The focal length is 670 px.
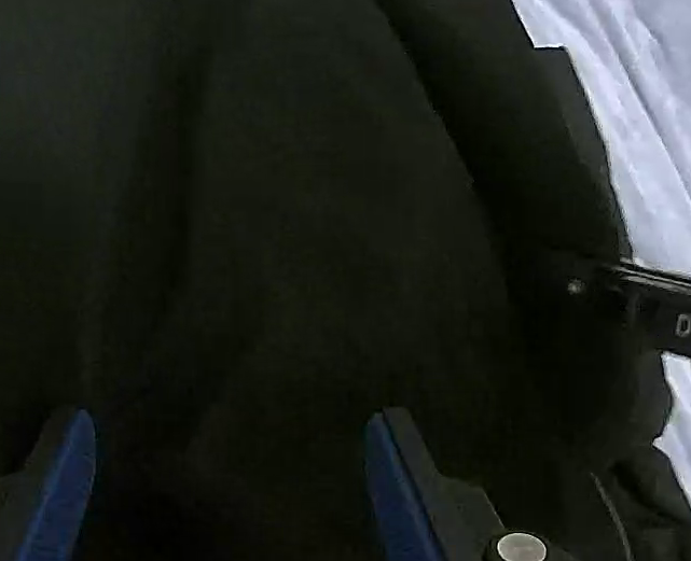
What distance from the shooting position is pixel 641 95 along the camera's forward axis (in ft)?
1.794

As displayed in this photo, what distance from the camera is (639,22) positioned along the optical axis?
579 mm

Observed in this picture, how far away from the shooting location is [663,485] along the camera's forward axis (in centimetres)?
34.3

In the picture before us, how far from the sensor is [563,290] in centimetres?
18.8

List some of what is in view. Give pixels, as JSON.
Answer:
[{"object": "black jacket", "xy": [142, 157]}]

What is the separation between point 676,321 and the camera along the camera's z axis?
0.167 meters

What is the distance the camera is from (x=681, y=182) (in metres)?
0.542

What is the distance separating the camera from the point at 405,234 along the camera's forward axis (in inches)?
7.19
